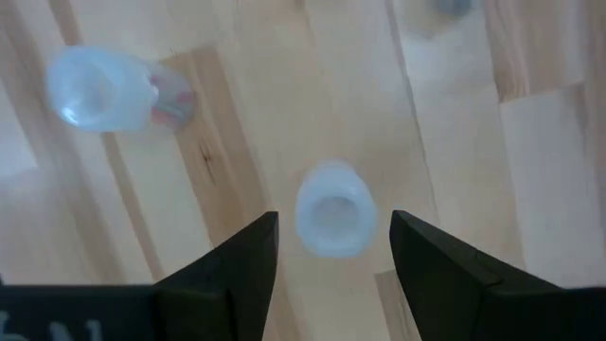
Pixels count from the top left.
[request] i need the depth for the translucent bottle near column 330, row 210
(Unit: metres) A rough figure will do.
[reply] 0.12 m
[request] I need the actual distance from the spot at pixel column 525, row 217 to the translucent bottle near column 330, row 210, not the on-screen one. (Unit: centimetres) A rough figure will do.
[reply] 13 cm
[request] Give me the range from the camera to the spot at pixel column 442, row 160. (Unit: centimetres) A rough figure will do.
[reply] 17 cm
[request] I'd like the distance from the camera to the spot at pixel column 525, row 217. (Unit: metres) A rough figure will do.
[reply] 0.17 m
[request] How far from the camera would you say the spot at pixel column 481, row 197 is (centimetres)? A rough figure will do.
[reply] 17 cm
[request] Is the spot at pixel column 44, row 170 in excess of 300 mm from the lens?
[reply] no
